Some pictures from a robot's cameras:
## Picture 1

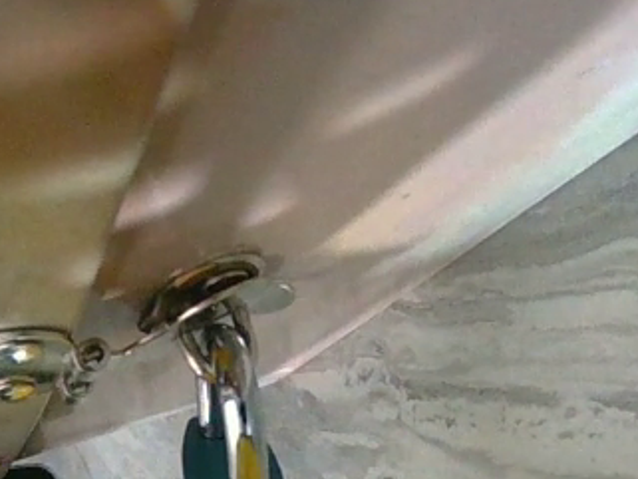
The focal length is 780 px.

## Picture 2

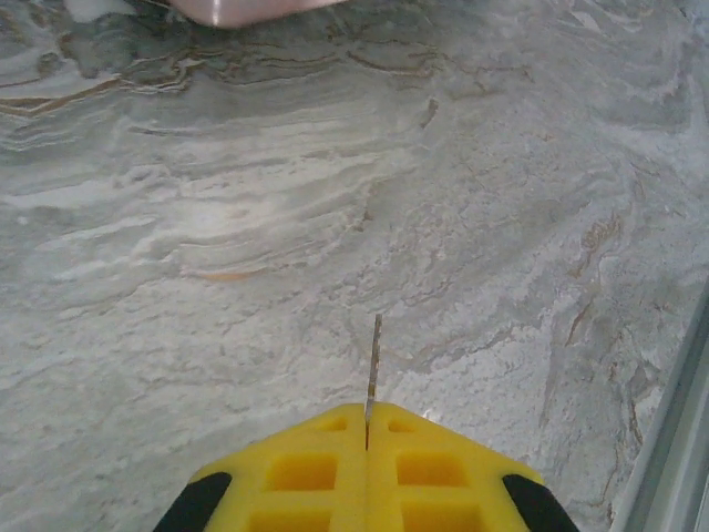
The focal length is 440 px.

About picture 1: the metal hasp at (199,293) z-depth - 0.081 m.
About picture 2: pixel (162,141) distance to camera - 0.151 m.
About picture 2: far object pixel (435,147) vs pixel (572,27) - Pixel (572,27).
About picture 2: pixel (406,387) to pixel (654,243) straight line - 0.222 m.
